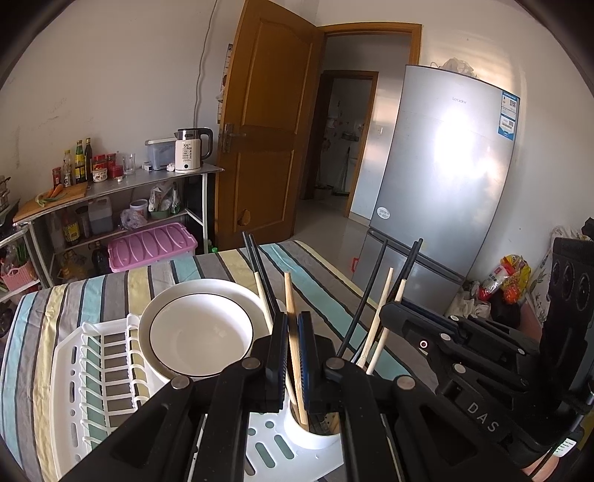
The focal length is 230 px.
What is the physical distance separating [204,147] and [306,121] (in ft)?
2.916

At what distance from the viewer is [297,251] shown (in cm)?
55.0

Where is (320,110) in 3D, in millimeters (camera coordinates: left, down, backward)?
(-370, -2066, -2663)

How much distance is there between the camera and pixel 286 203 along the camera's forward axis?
6.106 ft

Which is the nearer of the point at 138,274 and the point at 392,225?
the point at 138,274

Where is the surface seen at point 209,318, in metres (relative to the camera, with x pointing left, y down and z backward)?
(0.105, 0.072, -0.262)

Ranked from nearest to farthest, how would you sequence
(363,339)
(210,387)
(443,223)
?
(210,387)
(363,339)
(443,223)

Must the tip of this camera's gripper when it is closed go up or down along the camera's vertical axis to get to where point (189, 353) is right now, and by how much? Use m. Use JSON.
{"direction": "down", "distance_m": 0.072}

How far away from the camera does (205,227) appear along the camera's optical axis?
4.221 ft

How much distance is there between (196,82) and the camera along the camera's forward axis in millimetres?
1096

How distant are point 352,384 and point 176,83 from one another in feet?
5.590

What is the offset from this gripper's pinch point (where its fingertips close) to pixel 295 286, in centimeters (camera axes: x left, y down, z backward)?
(-0.2, 1.6, -30.6)

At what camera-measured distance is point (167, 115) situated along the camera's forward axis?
1095 millimetres

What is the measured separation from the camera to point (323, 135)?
292.7 cm

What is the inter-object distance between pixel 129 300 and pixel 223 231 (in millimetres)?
1245

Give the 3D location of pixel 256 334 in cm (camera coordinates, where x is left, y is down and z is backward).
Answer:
(4.0, 8.0, -23.2)

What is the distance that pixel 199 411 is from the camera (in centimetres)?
6.1

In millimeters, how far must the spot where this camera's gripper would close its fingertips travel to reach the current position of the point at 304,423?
114

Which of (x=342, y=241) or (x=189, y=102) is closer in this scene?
(x=189, y=102)

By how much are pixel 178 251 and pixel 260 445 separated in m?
1.162

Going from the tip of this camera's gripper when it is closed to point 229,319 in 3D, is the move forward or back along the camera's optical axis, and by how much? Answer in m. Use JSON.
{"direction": "forward", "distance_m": 0.131}

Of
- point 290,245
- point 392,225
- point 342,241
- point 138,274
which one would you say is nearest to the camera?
point 138,274

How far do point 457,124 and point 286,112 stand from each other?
46.76 inches

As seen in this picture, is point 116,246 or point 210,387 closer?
point 210,387

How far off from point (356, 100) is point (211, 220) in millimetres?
2757

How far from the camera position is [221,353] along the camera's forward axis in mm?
237

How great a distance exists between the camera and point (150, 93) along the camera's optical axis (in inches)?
36.22
